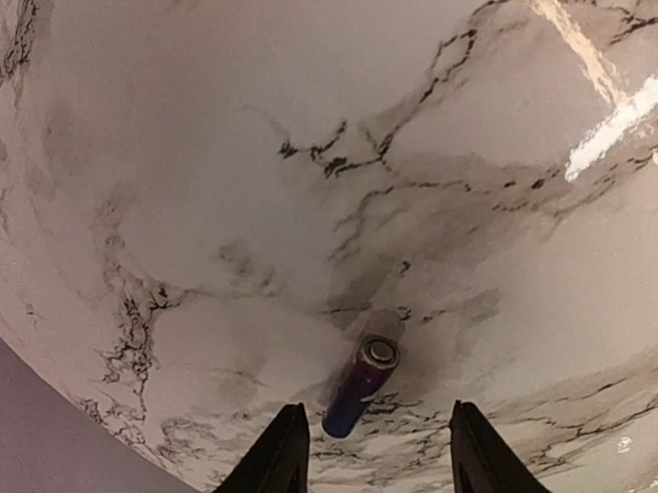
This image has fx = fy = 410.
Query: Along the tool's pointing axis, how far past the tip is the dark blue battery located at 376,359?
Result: Still 8 mm.
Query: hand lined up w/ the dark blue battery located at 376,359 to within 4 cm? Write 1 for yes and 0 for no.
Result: 1
